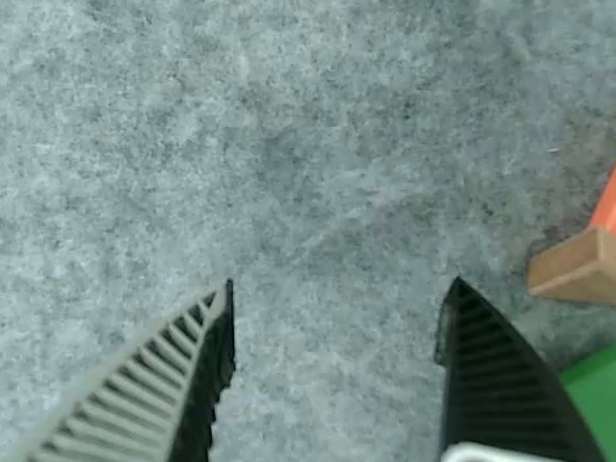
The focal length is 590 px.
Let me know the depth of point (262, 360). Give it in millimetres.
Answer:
Around 144 millimetres.
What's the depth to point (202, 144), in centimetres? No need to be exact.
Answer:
It's 14 centimetres away.
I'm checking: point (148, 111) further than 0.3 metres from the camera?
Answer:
No.
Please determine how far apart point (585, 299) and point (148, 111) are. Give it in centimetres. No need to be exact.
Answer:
roughly 11 centimetres
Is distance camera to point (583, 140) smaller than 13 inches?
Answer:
Yes.
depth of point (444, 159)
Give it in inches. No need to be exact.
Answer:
The camera is 6 inches from point (444, 159).
